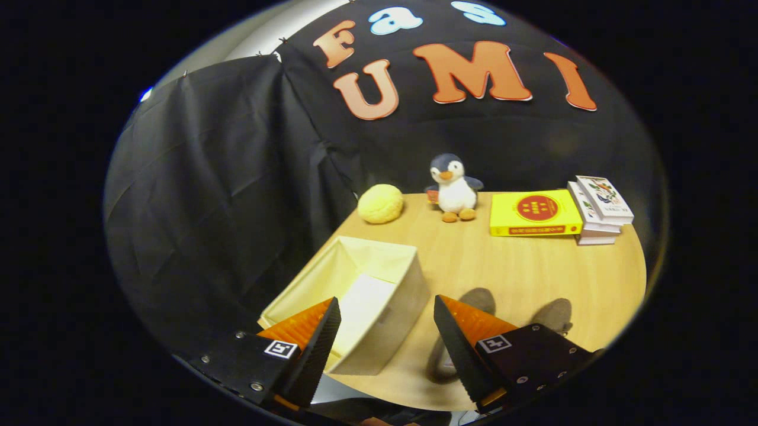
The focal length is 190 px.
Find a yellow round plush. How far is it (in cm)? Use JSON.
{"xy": [380, 203], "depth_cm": 63.1}
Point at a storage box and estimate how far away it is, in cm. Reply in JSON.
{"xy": [364, 271], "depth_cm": 46.7}
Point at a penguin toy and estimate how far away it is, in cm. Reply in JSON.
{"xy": [456, 187], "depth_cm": 53.9}
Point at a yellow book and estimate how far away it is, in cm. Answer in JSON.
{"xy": [533, 213], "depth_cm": 40.8}
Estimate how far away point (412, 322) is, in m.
0.326
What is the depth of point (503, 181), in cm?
65.3
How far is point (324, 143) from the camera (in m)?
0.972
